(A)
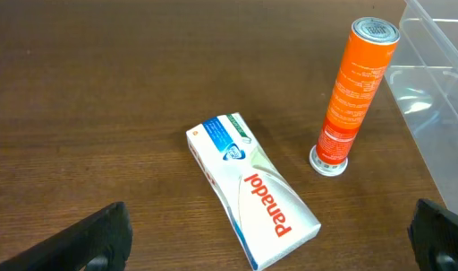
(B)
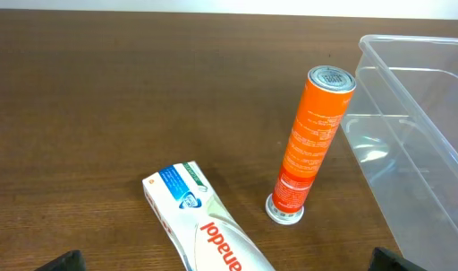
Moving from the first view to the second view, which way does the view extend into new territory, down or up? Up
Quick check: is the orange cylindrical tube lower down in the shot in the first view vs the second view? No
